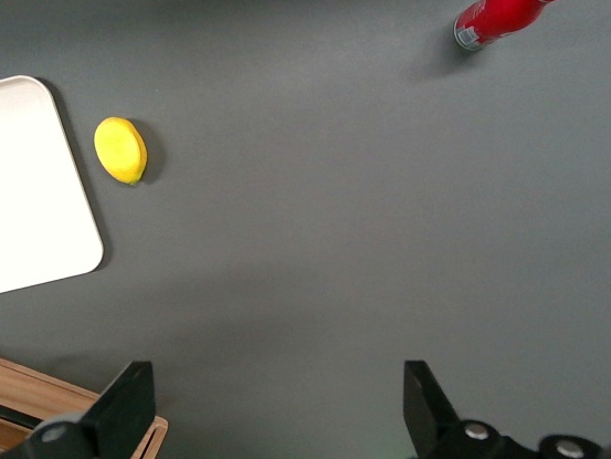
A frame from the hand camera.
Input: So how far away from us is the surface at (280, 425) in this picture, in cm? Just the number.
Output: 66.5
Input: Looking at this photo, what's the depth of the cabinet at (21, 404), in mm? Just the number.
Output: 553
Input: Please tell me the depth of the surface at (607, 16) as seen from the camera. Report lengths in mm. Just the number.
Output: 554
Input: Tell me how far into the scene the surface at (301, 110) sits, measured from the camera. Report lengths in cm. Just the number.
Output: 56.2
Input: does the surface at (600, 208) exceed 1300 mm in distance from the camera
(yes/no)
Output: No
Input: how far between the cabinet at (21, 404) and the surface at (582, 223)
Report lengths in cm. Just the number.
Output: 81.2
